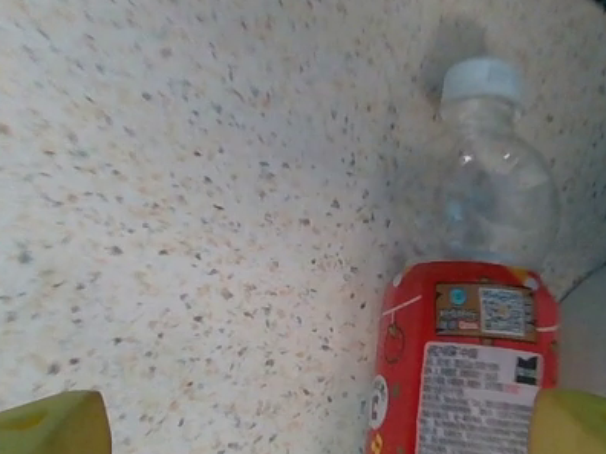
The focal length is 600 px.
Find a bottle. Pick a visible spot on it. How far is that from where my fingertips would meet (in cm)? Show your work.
Where the fingertips would meet: pixel (318, 421), depth ≈ 9.3 cm
Bottle: pixel (465, 353), depth ≈ 18.2 cm
Forward = object depth − fingertip depth = 18.2 − 9.3 = 8.9 cm
Right of the fingertips ≈ 4.6 cm
Down from the fingertips ≈ 1.3 cm
Straight-line distance = √(forward² + right² + down²) = √(8.9² + 4.6² + 1.3²) = 10.1 cm
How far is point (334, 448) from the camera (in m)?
0.221
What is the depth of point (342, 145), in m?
0.239
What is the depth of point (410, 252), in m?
0.244
